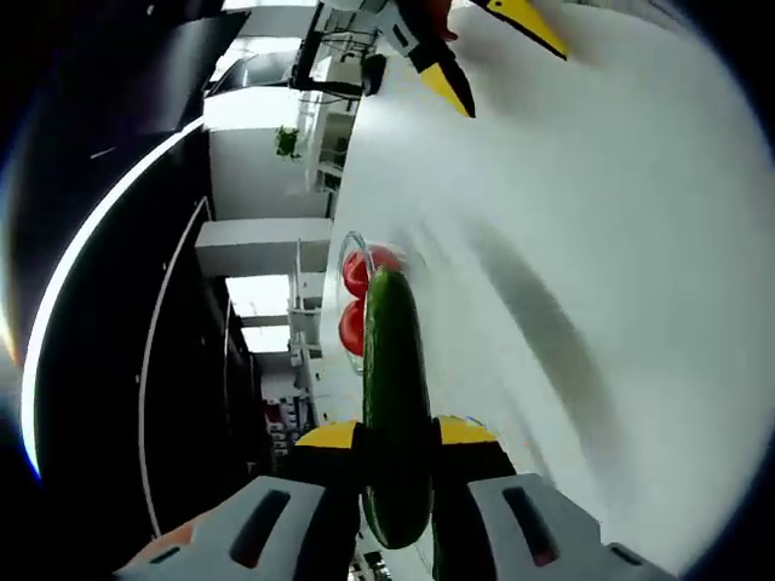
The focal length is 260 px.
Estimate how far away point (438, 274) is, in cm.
23.9
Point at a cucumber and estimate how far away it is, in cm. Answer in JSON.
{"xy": [396, 408], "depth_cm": 9.8}
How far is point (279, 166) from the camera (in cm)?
379.4
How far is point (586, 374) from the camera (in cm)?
10.6
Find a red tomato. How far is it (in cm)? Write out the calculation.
Position in the image: (351, 323)
Edge pixels: (351, 301), (351, 352)
Span in pixels = 352 - 301 = 51 px
Actual span ≈ 6.0 cm
Depth = focal length × actual span / span in pixels = 260 × 6.0 / 51 = 30.6 cm
